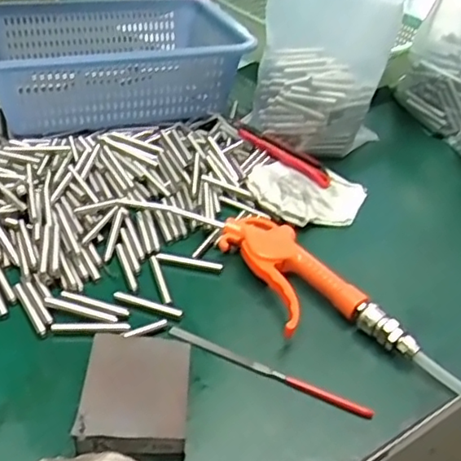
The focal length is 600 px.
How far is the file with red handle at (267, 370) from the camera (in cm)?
44.1
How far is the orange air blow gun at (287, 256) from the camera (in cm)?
49.0
